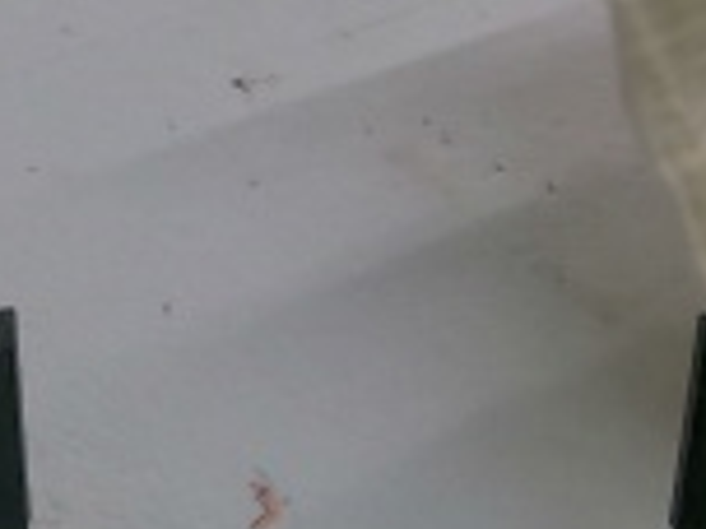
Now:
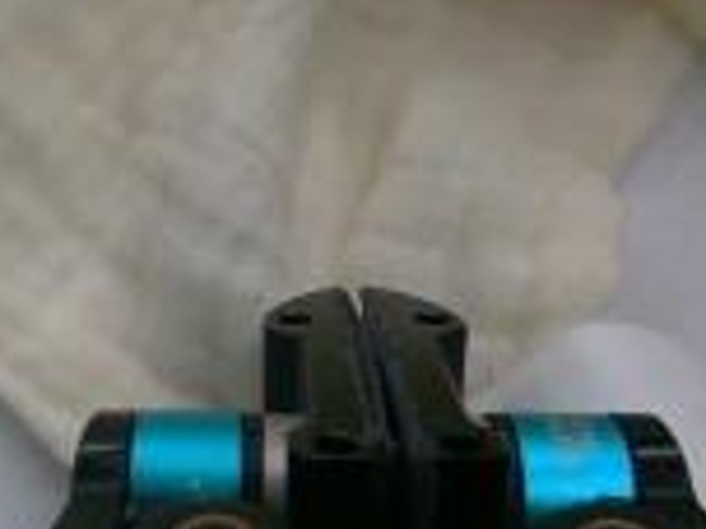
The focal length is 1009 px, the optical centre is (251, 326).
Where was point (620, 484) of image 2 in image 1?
on the gripper
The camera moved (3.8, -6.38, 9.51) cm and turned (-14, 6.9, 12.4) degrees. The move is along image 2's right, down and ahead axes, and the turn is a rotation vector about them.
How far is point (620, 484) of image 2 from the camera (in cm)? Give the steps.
In image 1: it moves with the camera, so can't triangulate
Estimated depth ≈ 8.0 cm
